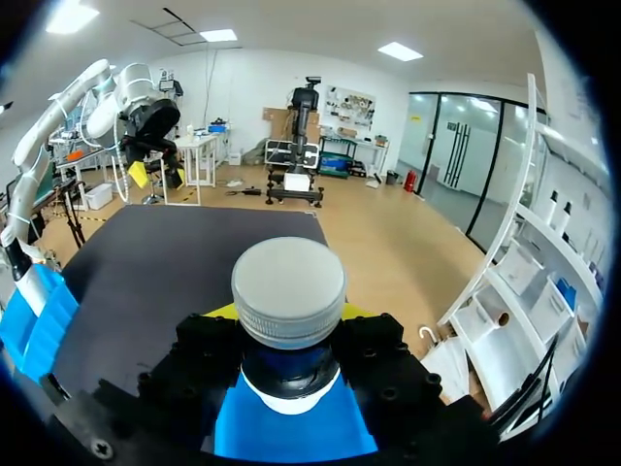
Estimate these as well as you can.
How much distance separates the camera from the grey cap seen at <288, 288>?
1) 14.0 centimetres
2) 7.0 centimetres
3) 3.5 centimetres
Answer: 2)
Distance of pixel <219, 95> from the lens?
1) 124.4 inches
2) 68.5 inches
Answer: 1)
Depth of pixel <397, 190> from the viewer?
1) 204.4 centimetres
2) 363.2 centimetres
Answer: 2)
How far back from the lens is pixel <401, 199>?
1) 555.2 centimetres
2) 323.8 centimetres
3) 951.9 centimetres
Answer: 2)
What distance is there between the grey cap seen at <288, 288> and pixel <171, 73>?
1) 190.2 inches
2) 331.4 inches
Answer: 1)
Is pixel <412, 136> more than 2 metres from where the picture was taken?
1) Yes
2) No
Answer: 1)
